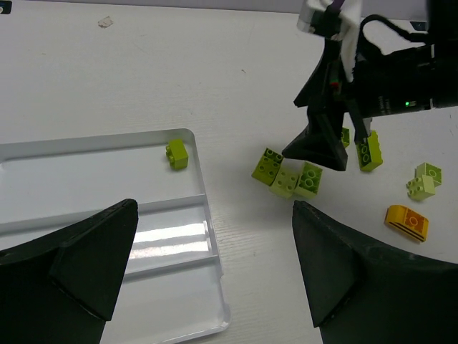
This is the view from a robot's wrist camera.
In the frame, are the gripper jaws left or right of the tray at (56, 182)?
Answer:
Right
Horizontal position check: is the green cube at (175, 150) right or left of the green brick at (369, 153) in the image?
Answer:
Left
